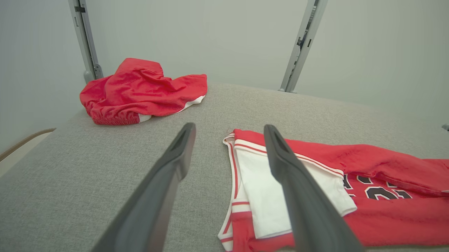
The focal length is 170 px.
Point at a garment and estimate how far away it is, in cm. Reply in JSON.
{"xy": [134, 95], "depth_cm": 32.4}
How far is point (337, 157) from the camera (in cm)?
26.5
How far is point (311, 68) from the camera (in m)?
0.855
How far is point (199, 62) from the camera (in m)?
0.860
